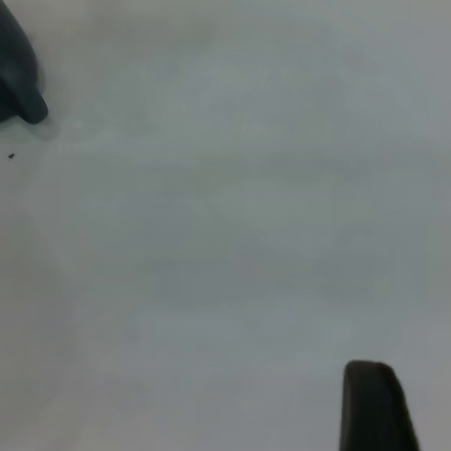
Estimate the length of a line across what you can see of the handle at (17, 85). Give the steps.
Real size ≈ 5.6 cm
Opposite edges: (1, 60), (39, 121)
Size in the image = √((39 − 1)² + (121 − 60)²) = 72 px
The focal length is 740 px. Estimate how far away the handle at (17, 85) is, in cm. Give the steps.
Depth = focal length × real size ÷ size in the image = 740 × 5.6 ÷ 72 = 57.6 cm
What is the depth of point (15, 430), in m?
0.479
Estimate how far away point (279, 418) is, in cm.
47.2
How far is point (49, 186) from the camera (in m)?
0.570
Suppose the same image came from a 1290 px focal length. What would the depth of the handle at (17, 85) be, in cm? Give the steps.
Depth = focal length × real size ÷ size in the image = 1290 × 5.6 ÷ 72 = 100.3 cm
